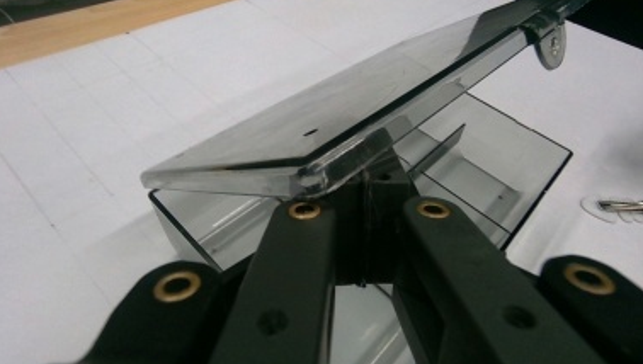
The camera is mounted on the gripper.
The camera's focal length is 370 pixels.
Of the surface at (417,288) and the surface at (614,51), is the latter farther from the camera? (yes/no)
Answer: Yes
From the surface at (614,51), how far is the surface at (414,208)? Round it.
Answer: 45 centimeters
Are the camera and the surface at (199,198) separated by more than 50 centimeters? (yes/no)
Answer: No
